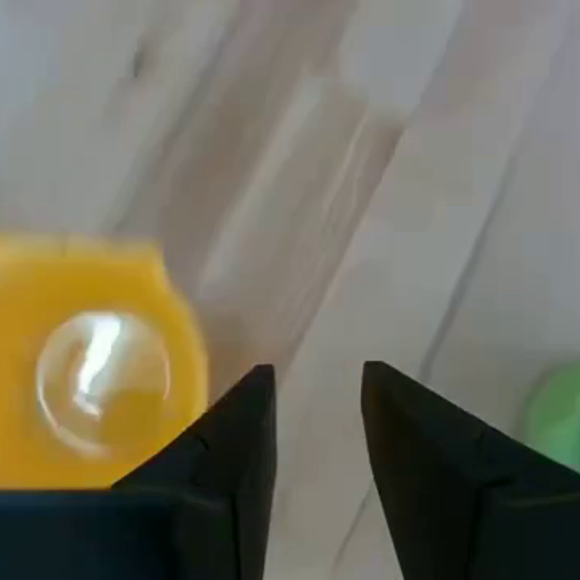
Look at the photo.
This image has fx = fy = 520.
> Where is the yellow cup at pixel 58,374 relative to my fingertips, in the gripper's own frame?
79 mm to the left / 27 mm down / 54 mm forward
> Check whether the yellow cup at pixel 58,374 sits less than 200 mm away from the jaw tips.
Yep
